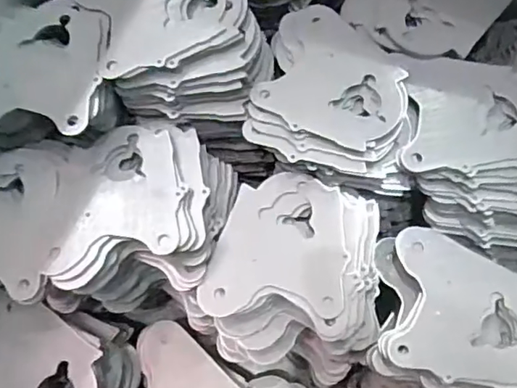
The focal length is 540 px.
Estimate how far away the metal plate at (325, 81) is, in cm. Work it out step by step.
Edges: (273, 36), (400, 121)
Physical size ≈ 15.5 cm
Size in pixels = sqrt((400 - 273)^2 + (121 - 36)^2) = 153 px
Depth = focal length * physical size / size in pixels = 540 * 15.5 / 153 = 54.7 cm
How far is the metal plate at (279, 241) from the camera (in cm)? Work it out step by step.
Edges: (196, 291), (343, 291)
Physical size ≈ 13.7 cm
Size in pixels = 343 - 196 = 147 px
Depth = focal length * physical size / size in pixels = 540 * 13.7 / 147 = 50.3 cm
